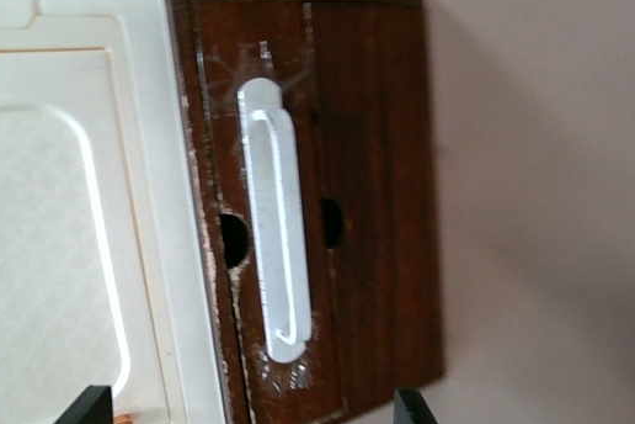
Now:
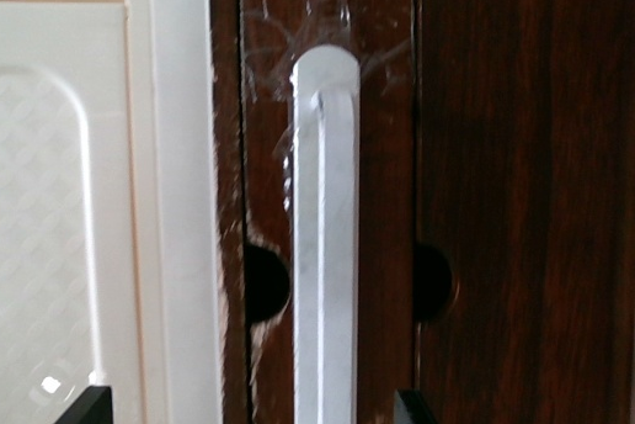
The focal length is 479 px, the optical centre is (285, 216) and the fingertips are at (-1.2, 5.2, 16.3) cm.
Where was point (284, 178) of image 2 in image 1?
[240, 168]
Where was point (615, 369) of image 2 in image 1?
[432, 254]
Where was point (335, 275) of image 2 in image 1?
[292, 224]
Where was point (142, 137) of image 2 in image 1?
[131, 150]
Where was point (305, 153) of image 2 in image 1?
[254, 150]
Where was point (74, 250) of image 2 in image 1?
[88, 241]
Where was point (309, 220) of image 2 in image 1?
[261, 193]
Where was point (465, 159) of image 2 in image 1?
[345, 142]
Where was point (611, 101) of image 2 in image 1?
[415, 100]
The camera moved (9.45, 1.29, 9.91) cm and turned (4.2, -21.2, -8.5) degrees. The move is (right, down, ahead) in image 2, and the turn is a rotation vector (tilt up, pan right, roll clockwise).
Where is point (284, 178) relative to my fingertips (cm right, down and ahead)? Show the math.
Match in image 1: (240, 168)
Lens distortion: small
With the camera's turn undone = (240, 168) rotated by (-4.2, 21.2, 8.5) degrees = (425, 210)
Shift in x = 425 - 284 = 141 px
Pixels from centre = 425 - 285 = 140 px
Depth = (focal length * move right - pixels from centre * move ahead) / shift = (479 * 9.45 - 140 * 9.91) / 141 = (4526.55 - 1387.4) / 141 = 3139.15 / 141 = 22.3 cm
Right of the camera = (x - centre x) * depth / focal length = (284 - 285) * 22.3 / 479 = 0.0 cm
Down from the camera = (y - centre y) * depth / focal length = (178 - 216) * 22.3 / 479 = -1.8 cm
From the fingertips = (right, down, depth) - fingertips = (0.0, -1.8, 22.3) - (-1.2, 5.2, 16.3) = (1.2, -7.0, 6.0) cm
Is that point where the fingertips would close? no
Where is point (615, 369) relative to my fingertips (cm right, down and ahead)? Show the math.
Match in image 1: (432, 254)
Lens distortion: small
With the camera's turn undone = (432, 254) rotated by (-4.2, 21.2, 8.5) degrees = (653, 344)
Shift in x = 653 - 615 = 38 px
Pixels from centre = 653 - 285 = 368 px
Depth = (focal length * move right - pixels from centre * move ahead) / shift = (479 * 9.45 - 368 * 9.91) / 38 = (4526.55 - 3646.88) / 38 = 879.67 / 38 = 23.1 cm
Right of the camera ~ 16.1 cm
Down from the camera ~ 7.5 cm
From the fingertips = (right, down, depth) - fingertips = (16.1, 7.5, 23.1) - (-1.2, 5.2, 16.3) = (17.3, 2.3, 6.8) cm
Is that point where the fingertips would close? no
